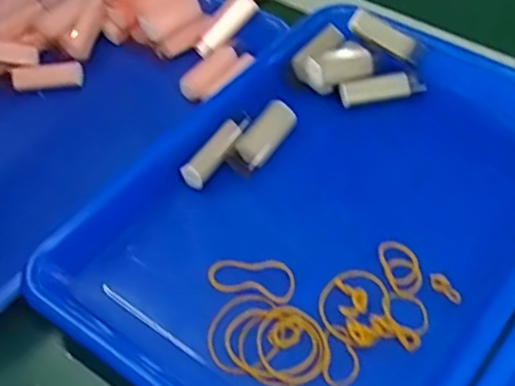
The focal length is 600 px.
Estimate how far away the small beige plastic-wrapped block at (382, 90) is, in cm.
44.3
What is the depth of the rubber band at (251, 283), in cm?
36.4
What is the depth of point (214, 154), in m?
0.404
